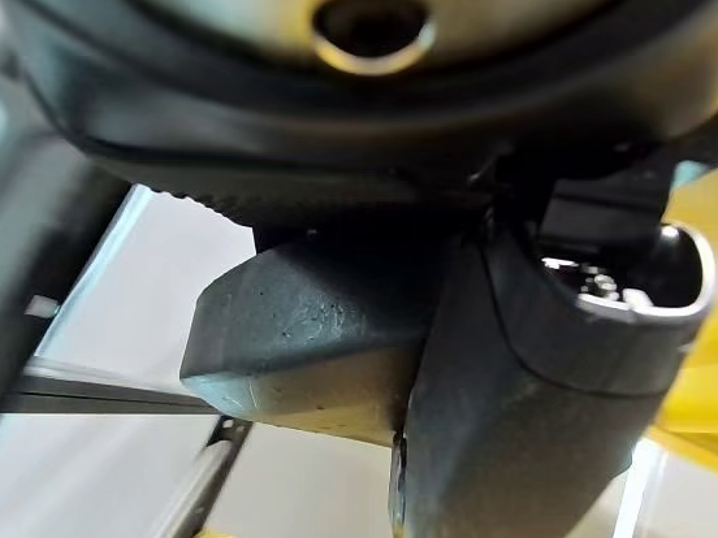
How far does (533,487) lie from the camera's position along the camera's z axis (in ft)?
0.212

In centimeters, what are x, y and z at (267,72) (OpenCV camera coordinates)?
(-1.2, -2.5, 5.4)

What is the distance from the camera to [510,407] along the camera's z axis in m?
0.059

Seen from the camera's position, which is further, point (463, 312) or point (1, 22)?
point (1, 22)

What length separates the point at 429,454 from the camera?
0.073 metres

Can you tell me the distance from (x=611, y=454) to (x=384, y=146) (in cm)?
6.0

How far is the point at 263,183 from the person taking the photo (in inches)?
2.55

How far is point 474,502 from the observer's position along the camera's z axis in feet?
0.225

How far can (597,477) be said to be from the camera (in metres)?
0.062

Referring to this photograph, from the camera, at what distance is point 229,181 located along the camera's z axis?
0.213 feet

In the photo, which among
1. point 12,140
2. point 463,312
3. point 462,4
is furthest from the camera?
point 12,140

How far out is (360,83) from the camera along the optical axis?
0.053m

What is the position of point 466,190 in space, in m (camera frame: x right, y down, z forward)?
(0.017, -0.012, 0.063)

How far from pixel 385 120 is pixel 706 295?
5.0cm

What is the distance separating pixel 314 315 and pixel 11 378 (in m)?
0.121

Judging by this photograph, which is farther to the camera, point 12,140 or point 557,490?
point 12,140

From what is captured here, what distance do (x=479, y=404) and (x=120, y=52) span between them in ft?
0.228

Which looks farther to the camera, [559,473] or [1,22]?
[1,22]

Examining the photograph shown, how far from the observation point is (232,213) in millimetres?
81

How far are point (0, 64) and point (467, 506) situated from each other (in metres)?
0.201

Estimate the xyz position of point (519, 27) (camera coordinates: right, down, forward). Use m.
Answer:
(0.019, -0.029, 0.048)

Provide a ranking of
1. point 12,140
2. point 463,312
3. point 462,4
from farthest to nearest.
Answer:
point 12,140 > point 463,312 > point 462,4
